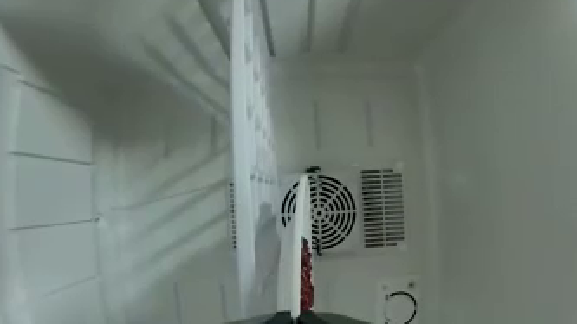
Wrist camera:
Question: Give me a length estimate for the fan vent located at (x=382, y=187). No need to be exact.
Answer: 3 in

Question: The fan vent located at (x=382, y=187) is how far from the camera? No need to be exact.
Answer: 11 in

